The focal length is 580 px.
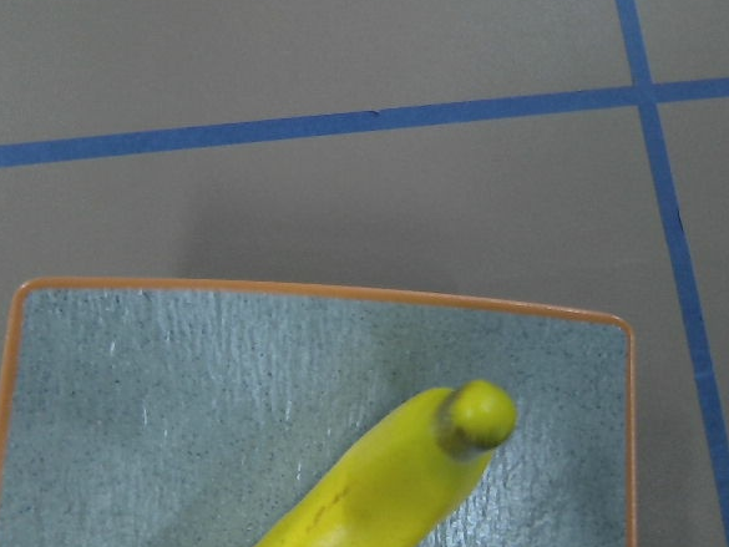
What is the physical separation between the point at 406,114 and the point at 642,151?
117 millimetres

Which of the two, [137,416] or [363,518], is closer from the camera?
[363,518]

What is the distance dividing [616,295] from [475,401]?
15.5cm

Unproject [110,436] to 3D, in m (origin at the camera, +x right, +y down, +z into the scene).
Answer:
(-0.083, 0.053, 0.189)

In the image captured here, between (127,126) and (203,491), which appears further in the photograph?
(127,126)

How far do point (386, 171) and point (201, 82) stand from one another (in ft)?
0.311

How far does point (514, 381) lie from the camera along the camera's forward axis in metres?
0.205

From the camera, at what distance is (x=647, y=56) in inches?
11.39

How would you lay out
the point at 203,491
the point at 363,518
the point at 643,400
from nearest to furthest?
the point at 363,518
the point at 203,491
the point at 643,400

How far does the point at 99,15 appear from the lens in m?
0.270

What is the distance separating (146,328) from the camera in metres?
0.193

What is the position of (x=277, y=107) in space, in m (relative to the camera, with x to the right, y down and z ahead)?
(-0.040, -0.077, 0.270)

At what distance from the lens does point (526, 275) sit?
10.55 inches

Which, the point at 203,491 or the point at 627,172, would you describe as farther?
the point at 627,172

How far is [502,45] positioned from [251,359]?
197mm

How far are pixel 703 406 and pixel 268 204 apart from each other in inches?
8.70

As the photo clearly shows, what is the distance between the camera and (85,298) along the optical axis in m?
0.188

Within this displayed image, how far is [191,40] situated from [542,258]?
0.193 meters

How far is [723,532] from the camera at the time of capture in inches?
10.10

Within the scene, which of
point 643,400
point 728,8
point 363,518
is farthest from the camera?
point 728,8

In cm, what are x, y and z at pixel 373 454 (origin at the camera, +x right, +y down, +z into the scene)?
(0.2, 5.2, 16.4)

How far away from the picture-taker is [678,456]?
26.0 cm

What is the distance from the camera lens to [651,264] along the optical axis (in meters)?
0.273
